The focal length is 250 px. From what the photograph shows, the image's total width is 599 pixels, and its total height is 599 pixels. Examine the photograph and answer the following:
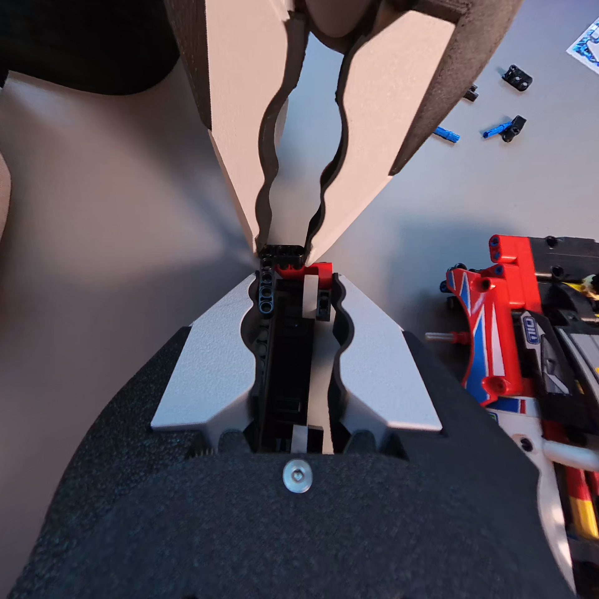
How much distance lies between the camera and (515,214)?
19.0 centimetres

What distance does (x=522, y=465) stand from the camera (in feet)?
0.34

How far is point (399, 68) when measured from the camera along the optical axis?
7.4 centimetres

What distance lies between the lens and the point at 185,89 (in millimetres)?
194

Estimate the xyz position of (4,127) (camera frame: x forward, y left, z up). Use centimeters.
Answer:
(17.5, 20.6, 12.0)

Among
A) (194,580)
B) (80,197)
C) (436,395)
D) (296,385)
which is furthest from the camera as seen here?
(80,197)

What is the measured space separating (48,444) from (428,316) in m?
0.23

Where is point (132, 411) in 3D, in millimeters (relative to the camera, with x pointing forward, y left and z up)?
(65, 43, -29)

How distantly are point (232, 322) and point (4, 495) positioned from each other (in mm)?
157

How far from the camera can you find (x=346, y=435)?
0.14 metres

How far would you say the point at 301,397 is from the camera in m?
0.14

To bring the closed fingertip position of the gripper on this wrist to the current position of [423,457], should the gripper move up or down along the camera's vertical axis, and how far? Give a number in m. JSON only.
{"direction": "down", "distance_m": 0.050}

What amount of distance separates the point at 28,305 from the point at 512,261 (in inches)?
10.73

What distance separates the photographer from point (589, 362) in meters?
0.10

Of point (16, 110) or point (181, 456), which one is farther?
point (16, 110)

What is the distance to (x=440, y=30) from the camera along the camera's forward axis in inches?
2.67

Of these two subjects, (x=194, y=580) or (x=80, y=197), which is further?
(x=80, y=197)

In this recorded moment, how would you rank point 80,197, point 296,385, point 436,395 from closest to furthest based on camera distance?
point 436,395 → point 296,385 → point 80,197

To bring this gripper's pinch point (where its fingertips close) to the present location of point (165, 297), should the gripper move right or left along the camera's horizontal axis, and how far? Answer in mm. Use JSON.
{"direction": "left", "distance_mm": 84}

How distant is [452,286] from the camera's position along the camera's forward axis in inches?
5.47

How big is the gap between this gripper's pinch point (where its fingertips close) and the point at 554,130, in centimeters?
25.7

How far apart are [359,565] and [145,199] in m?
0.21

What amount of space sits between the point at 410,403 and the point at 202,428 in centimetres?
5.4

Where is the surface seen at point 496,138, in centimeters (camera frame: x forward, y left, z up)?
(20.5, -16.1, 13.1)

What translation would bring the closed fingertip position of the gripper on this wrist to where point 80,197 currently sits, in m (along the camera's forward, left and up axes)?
(0.015, 0.146, 0.054)

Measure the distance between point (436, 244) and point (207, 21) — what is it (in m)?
0.17

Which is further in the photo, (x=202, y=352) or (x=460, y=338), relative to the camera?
(x=460, y=338)
